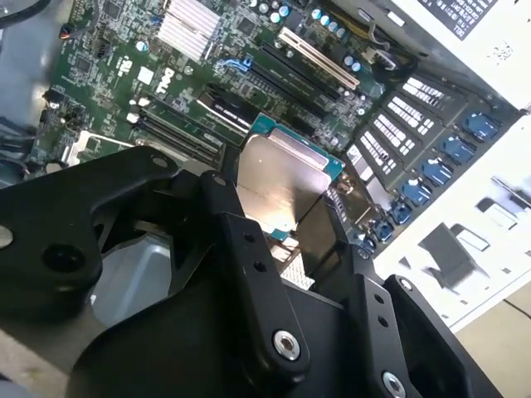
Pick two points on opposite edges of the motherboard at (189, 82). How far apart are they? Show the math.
Real size ≈ 32.1 cm
Edge pixels: (52, 82), (380, 82)
Size in the image = 380 − 52 = 328 px
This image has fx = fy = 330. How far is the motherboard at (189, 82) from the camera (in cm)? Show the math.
Distance = focal length × real size ÷ size in the image = 330 × 32.1 ÷ 328 = 32.3 cm
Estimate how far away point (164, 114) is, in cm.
33.2
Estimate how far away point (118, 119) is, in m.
0.336
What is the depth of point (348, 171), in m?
0.327
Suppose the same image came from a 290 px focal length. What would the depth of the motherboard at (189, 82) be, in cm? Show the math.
Distance = focal length × real size ÷ size in the image = 290 × 32.1 ÷ 328 = 28.4 cm
